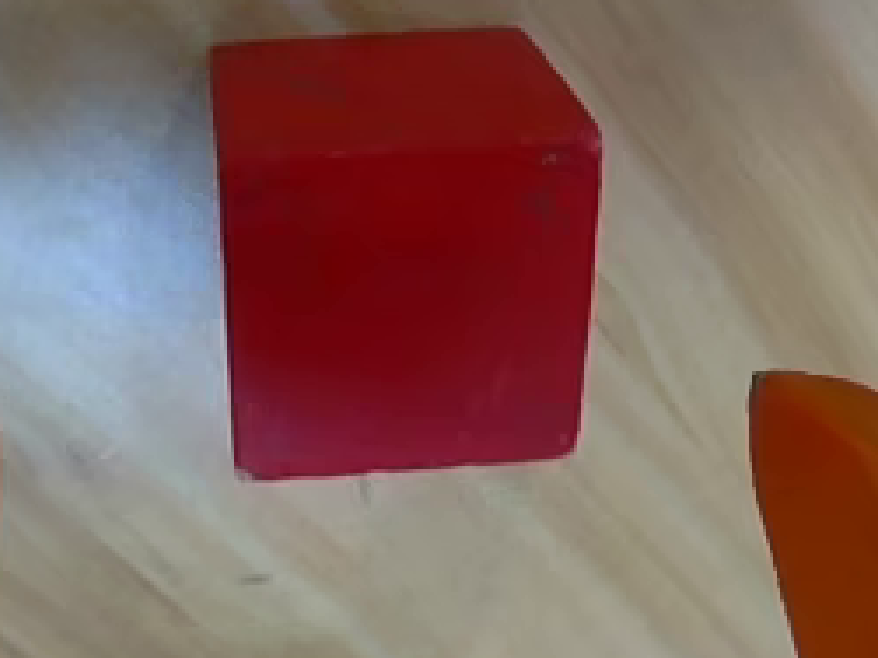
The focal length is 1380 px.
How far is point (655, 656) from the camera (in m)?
0.23
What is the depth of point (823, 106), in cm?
18.5
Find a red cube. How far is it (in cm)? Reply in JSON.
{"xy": [404, 243], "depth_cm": 14.4}
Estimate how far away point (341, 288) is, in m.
0.15
